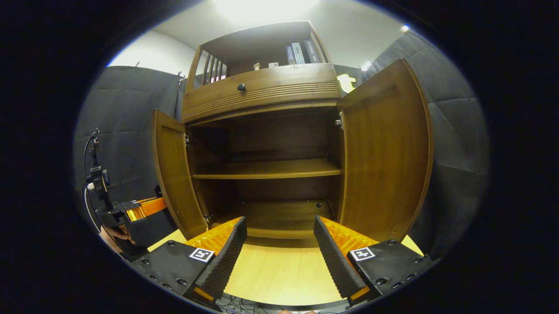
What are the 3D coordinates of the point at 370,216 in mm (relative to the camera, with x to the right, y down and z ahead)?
(172, 122, 208)

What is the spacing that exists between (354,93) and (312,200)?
0.709 meters

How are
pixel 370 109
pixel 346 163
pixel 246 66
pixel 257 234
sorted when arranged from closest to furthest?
1. pixel 370 109
2. pixel 346 163
3. pixel 257 234
4. pixel 246 66

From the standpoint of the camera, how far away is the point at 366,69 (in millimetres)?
931

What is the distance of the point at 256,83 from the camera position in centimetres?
36.8

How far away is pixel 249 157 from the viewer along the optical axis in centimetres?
79.3

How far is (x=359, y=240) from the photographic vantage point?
0.267ft

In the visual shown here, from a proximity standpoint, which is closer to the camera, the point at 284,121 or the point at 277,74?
the point at 277,74

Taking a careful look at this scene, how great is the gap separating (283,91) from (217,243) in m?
0.408

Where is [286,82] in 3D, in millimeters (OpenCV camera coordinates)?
(17, -259, 351)

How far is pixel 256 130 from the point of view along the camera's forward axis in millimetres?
758

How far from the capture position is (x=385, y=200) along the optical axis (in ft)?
0.543

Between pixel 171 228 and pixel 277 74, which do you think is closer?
pixel 277 74

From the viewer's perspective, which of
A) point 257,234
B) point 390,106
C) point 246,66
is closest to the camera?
point 390,106

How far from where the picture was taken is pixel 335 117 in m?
0.392

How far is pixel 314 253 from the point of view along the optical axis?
43.2 cm

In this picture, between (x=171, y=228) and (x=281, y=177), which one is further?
(x=171, y=228)

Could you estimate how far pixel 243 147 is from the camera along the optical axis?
0.787 metres

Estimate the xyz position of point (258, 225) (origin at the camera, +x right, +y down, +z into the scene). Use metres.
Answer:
(-0.096, 0.323, 0.550)

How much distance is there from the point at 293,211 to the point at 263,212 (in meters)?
0.154

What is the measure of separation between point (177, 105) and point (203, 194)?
1.187m

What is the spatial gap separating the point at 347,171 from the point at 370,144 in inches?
5.75

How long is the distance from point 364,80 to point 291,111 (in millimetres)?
1223
